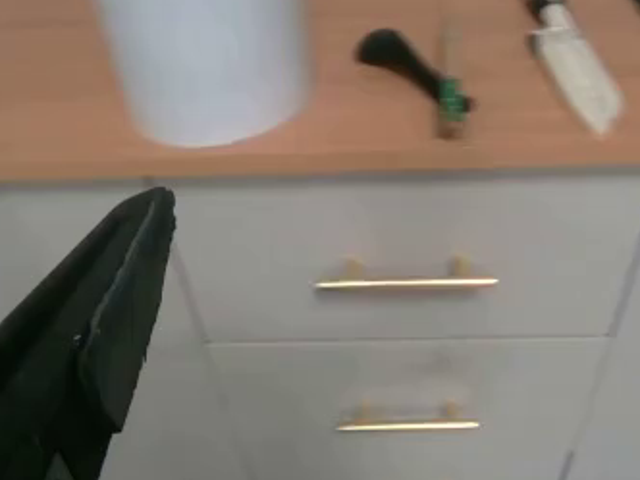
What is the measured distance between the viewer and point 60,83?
1.702 ft

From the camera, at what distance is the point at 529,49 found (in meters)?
0.498

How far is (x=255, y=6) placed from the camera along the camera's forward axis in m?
0.387

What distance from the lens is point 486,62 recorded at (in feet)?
1.602

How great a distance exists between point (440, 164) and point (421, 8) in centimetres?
22.2

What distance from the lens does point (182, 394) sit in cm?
67.4

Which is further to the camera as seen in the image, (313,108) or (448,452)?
(448,452)

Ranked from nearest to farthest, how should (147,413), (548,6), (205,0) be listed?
(205,0), (548,6), (147,413)

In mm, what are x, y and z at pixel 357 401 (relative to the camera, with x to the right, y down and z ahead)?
(41, 168, 658)

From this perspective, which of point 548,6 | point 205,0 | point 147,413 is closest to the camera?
point 205,0

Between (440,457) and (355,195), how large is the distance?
1.371ft

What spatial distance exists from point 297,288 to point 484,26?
280mm

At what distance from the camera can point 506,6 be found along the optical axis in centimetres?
55.7

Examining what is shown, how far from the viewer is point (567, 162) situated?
1.340 ft

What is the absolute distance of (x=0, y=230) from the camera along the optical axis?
1.685ft

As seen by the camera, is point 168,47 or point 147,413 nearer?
point 168,47

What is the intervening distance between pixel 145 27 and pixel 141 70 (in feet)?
0.100

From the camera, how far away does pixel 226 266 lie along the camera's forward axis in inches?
20.53

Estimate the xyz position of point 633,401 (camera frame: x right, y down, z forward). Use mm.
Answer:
(317, 164, 614)

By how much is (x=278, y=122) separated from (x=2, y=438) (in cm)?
38.6

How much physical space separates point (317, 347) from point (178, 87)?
0.290 m

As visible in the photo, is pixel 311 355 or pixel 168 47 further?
pixel 311 355

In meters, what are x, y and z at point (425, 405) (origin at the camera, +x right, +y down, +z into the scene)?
(0.111, 0.173, 0.655)
